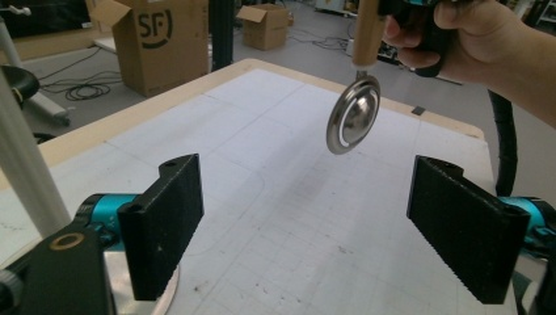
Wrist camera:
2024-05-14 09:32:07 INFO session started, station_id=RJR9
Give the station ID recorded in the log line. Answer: The station ID is RJR9.
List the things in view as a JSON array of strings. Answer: ["black gripper jaws", "round metal tool with a wooden handle", "human hand", "white-topped table", "cardboard boxes", "cables"]
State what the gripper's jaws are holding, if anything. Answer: Nothing; the jaws are open.
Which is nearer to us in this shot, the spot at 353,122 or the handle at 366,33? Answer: From the camera's viewpoint, the closer of the spot at 353,122 and the handle at 366,33 is the handle.
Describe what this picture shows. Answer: Open black gripper jaws face a white-topped table while a person's hand, at the upper right, is near a round metal tool with a wooden handle, with cardboard boxes in the background.
